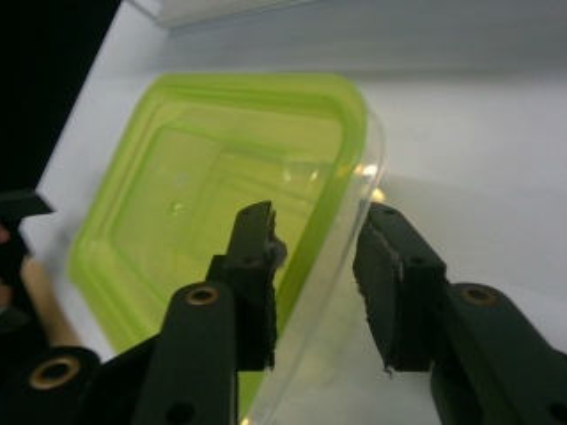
(1) Which is closest to the camera between pixel column 6, row 326 and pixel column 429, row 75?
Solution: pixel column 429, row 75
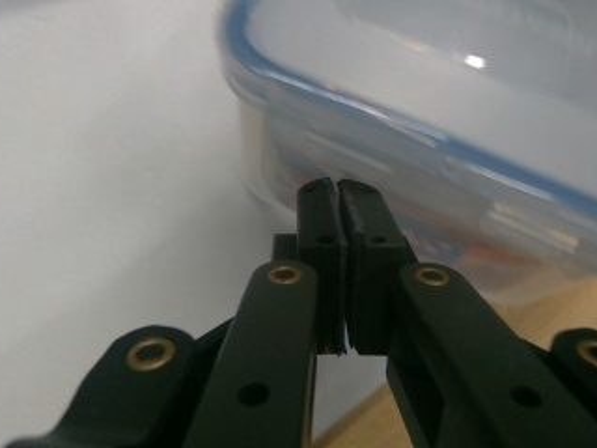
(2) Which is closest to the camera between pixel column 81, row 111 and pixel column 329, row 318?
Solution: pixel column 329, row 318
